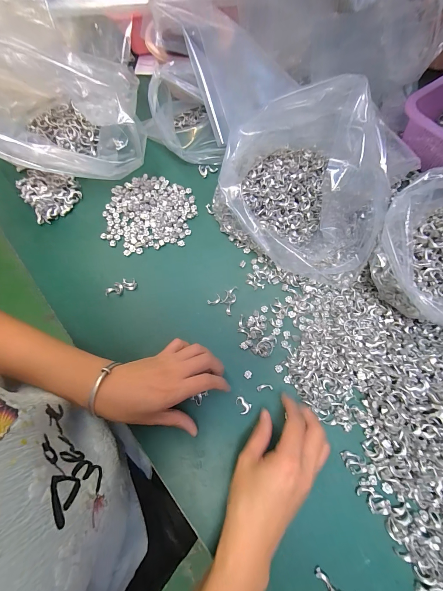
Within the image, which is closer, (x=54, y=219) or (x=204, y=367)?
(x=204, y=367)

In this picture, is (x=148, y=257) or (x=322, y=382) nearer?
(x=322, y=382)

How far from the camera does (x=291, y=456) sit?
22.5 cm

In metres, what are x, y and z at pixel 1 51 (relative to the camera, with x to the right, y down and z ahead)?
(-0.258, -0.287, 0.299)

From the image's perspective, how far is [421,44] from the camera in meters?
0.355

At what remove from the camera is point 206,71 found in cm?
36.1

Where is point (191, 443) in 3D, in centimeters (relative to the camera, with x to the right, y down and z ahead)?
(-3.4, 17.0, 29.4)

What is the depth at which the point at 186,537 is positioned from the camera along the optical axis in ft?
1.227

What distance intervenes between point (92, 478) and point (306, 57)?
650 millimetres

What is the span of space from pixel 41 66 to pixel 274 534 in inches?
22.14

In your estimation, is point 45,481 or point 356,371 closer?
point 45,481

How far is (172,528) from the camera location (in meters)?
0.372

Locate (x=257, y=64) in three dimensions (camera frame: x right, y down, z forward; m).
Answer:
(0.053, -0.343, 0.377)

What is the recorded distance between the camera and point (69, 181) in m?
0.417

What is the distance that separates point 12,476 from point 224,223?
0.343 m

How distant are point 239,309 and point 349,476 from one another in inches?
8.74

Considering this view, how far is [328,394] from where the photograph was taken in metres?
0.305

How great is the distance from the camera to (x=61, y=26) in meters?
0.451

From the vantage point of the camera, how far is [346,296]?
1.140 feet

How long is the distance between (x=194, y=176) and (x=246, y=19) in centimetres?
24.9

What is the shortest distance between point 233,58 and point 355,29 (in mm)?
199

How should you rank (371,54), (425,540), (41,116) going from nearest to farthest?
(425,540), (371,54), (41,116)

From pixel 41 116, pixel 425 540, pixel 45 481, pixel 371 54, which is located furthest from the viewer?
pixel 41 116
